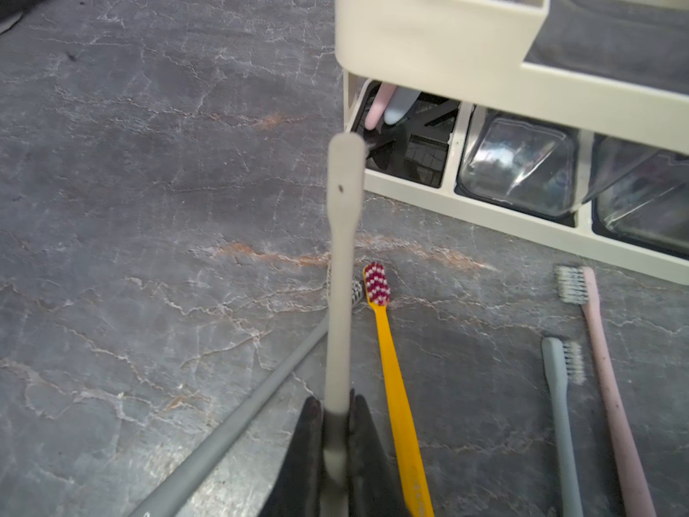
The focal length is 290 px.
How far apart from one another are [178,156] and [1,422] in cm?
17.9

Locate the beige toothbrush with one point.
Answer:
[339,268]

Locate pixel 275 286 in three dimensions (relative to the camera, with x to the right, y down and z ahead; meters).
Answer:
(-0.043, 0.016, 0.179)

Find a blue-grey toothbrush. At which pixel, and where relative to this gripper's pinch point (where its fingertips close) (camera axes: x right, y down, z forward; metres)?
(561, 425), offset (0.112, 0.029, 0.055)

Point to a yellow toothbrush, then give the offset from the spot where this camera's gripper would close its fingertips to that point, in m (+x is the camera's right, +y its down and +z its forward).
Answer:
(395, 380), offset (0.031, 0.011, 0.059)

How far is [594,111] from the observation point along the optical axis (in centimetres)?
10.6

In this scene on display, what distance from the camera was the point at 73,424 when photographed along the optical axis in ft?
0.51

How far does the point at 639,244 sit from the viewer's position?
0.17 m

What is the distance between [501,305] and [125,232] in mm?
245

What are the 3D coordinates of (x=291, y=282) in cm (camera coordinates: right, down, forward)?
(-3.3, 1.4, 17.9)

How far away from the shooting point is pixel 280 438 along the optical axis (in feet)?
0.50

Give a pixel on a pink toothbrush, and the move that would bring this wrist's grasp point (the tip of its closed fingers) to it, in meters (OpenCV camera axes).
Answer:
(611, 403), offset (0.138, 0.020, 0.058)

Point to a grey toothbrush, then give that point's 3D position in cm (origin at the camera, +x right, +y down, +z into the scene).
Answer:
(225, 429), at (-6.3, 8.5, 15.3)

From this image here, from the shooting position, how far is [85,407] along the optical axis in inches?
6.17

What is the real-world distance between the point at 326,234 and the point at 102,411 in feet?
0.52

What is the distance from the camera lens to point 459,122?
19.6cm

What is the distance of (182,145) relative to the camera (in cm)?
21.4

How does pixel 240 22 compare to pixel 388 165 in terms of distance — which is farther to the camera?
pixel 240 22

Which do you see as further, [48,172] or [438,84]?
[48,172]

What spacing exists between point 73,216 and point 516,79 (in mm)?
270

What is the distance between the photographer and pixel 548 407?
158mm

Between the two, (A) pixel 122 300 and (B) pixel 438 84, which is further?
(A) pixel 122 300
